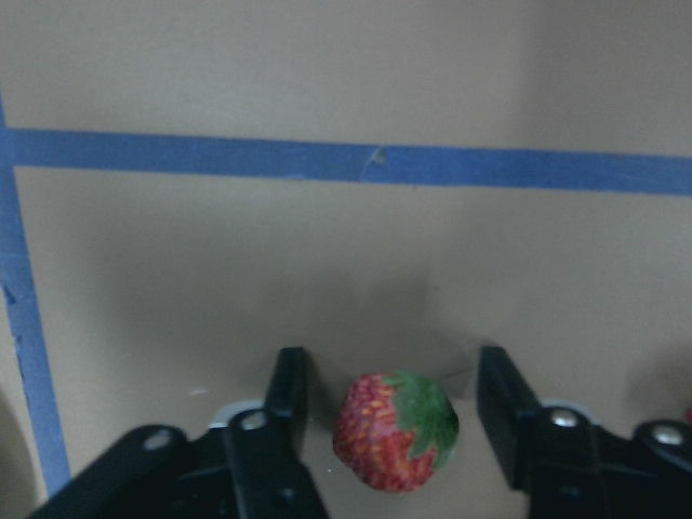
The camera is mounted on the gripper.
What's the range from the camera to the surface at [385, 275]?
It's 13.9 centimeters away.
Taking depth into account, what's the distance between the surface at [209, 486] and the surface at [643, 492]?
About 8.4 centimeters apart.
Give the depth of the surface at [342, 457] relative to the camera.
13.4 centimeters.
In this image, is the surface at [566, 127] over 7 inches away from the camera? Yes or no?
no
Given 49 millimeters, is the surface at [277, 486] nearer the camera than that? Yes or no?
no
